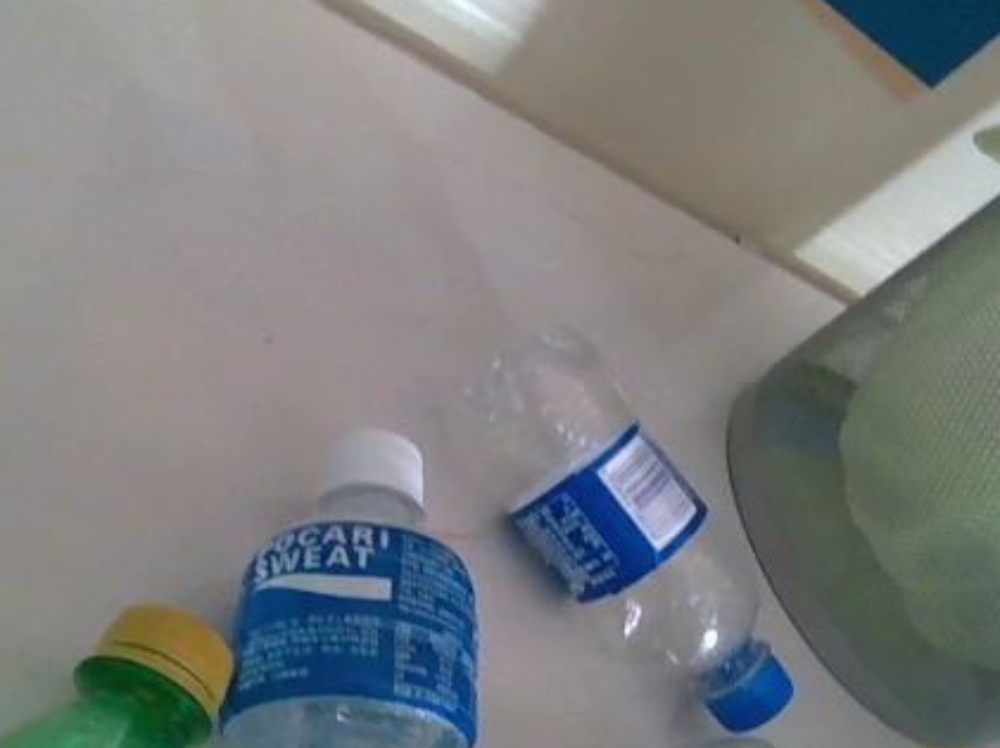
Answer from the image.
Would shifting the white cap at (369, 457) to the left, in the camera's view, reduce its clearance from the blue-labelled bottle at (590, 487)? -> no
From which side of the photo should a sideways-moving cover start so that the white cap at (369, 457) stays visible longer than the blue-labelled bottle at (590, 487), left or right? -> right
